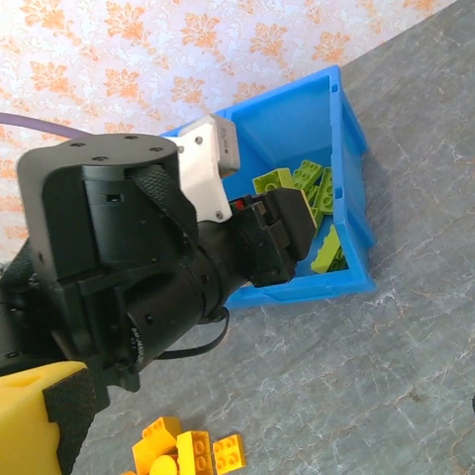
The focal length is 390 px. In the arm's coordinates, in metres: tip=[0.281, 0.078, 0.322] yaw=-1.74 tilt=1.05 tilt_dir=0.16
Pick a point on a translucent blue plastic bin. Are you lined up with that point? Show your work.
Translucent blue plastic bin: pixel (303, 119)
Going straight down, the gripper lands at: (460, 429)
Gap right in the picture ≈ -0.103 m
Gap up in the picture ≈ 0.352 m
Picture right, in the arm's axes = (cos(yaw), sin(yaw)) = (cos(-1.74), sin(-1.74)) = (-0.168, -0.986)
Picture up, in the arm's axes = (-sin(yaw), cos(yaw)) = (0.986, -0.168)
Move = gap right · picture right + gap up · picture up = -0.103 · (-0.168, -0.986) + 0.352 · (0.986, -0.168) = (0.364, 0.042) m
Target = tip + move = (0.281, 0.078) + (0.364, 0.042) = (0.645, 0.120) m
Distance to move = √(0.364² + 0.042²) = 0.366 m
Lined up (within 0.02 m)? 0.366 ≥ 0.02, so no
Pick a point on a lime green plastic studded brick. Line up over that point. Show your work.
Lime green plastic studded brick: pixel (279, 178)
Going straight down, the gripper lands at: (460, 429)
Gap right in the picture ≈ -0.141 m
Gap up in the picture ≈ 0.276 m
Picture right, in the arm's axes = (cos(yaw), sin(yaw)) = (cos(-1.74), sin(-1.74)) = (-0.168, -0.986)
Picture up, in the arm's axes = (-sin(yaw), cos(yaw)) = (0.986, -0.168)
Move = gap right · picture right + gap up · picture up = -0.141 · (-0.168, -0.986) + 0.276 · (0.986, -0.168) = (0.296, 0.093) m
Target = tip + move = (0.281, 0.078) + (0.296, 0.093) = (0.577, 0.171) m
Distance to move = √(0.296² + 0.093²) = 0.310 m
Lined up already (within 0.02 m)? 0.310 ≥ 0.02, so no
